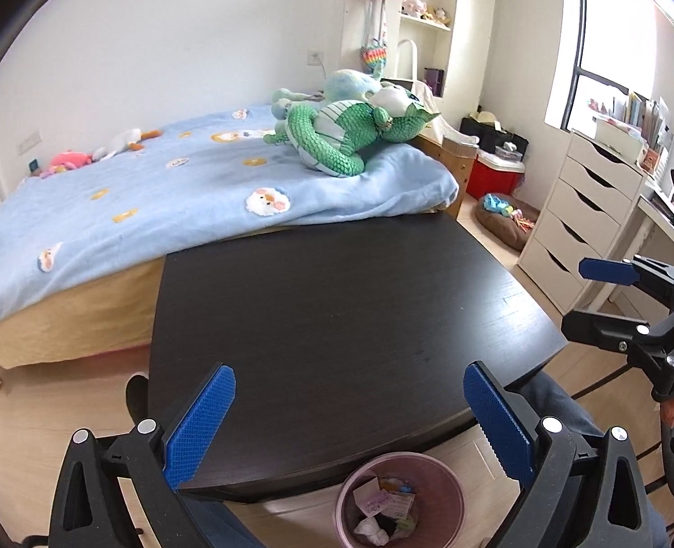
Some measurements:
Operator: How much greater is the camera distance to pixel [552, 147] than to pixel [344, 343]? Report lengths in mm. Leave out the unit.
Robot: 841
Operator: farther from camera: pixel [556, 449] than the pink bin near [453, 503]?
Robot: No.
Operator: How much extra distance from the camera does pixel [218, 165] have compared with the dark tabletop near [346, 309]? Report lengths in mm. Leave out the unit.
Robot: 345
Operator: Please compute the straight-line distance between the pink bin near [453, 503] and pixel [262, 362]. Report lengths in mm. Leave out the unit.
Robot: 392
Operator: In this picture, how far from the camera is pixel [204, 486]? Report lengths in mm. Leave out the unit.
Robot: 186
Operator: camera to pixel [329, 69] distance pls
Report lengths in mm. Leave out the unit.
Robot: 1185
Operator: From where this photo was taken, how far away is pixel [262, 362]? Report lengths in mm. Leave out the unit.
Robot: 300
